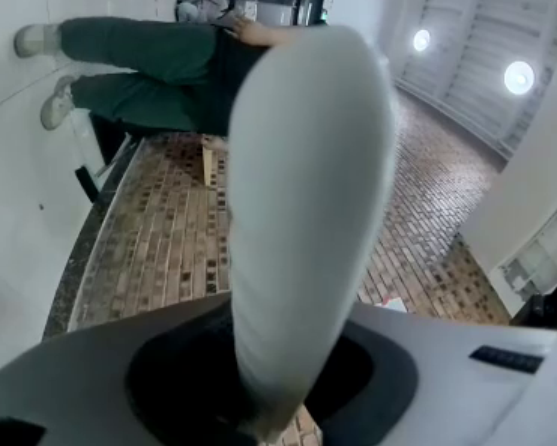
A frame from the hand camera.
Query: What's the distance to pixel (410, 126) from the camera position?
Result: about 2.73 m
Query: Roughly how much farther back than pixel (87, 150) is pixel (388, 238)?
Result: about 0.36 m
Query: Where along the depth axis is pixel (472, 170), counting from the camera?
Result: about 2.19 m
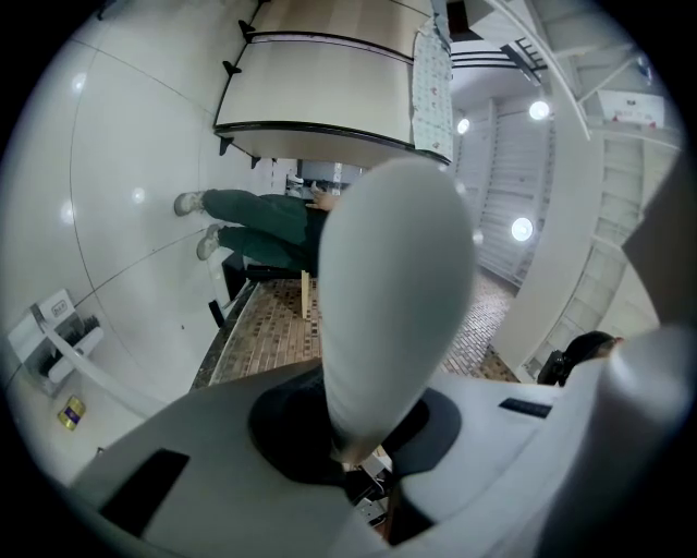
Query: What's the distance to pixel (210, 259) from the camera position?
Result: about 0.96 m
Query: Roughly how much farther back than pixel (346, 140) is pixel (373, 158)?
Result: about 0.36 m
Query: Where along the depth axis is pixel (252, 364), counting from the camera?
Result: about 0.91 m
